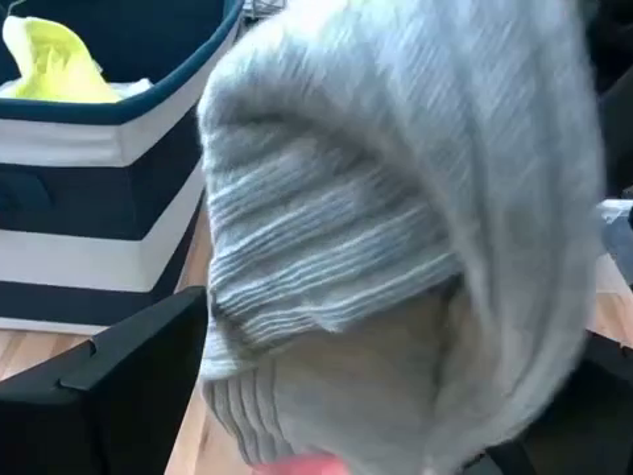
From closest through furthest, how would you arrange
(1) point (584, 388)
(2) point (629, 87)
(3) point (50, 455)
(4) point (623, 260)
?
(3) point (50, 455), (1) point (584, 388), (2) point (629, 87), (4) point (623, 260)

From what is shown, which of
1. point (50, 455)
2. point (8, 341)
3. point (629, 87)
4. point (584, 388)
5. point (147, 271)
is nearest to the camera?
point (50, 455)

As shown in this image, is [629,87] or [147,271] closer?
[629,87]

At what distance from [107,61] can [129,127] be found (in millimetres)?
399

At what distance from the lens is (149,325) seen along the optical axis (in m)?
0.080

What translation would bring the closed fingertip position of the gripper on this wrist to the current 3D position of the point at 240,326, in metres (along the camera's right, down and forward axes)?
(-0.025, 0.002, -0.005)

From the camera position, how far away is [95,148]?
0.719 ft

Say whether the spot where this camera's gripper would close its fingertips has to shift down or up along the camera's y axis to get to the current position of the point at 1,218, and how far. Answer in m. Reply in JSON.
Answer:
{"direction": "up", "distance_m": 0.032}

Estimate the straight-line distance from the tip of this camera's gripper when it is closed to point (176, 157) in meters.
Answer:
0.222

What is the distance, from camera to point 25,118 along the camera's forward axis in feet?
0.667

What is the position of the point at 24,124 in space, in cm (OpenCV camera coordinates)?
(-14.5, -5.6, 20.6)

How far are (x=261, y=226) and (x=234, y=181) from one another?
0.012 meters

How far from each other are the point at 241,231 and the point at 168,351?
31 millimetres

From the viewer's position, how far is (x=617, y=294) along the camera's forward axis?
1.718 ft

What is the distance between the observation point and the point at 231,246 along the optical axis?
0.100 metres

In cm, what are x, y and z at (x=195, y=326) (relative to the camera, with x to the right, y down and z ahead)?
(-2.8, 2.0, 9.7)

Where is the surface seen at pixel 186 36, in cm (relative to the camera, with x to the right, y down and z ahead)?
(-15.7, -24.3, 51.0)

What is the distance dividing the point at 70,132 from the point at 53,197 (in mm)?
59

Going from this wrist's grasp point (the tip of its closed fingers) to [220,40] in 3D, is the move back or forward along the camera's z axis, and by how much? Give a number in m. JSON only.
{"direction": "forward", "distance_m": 0.177}

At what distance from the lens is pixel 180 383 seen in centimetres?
8.8

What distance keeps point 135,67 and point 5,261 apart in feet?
1.086

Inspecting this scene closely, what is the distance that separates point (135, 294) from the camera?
13.64 inches

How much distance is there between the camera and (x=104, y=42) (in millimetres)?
524

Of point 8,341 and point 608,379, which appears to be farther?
point 8,341

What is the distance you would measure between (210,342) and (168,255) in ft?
0.871

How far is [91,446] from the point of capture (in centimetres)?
5.8

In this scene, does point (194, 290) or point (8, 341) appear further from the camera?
point (8, 341)
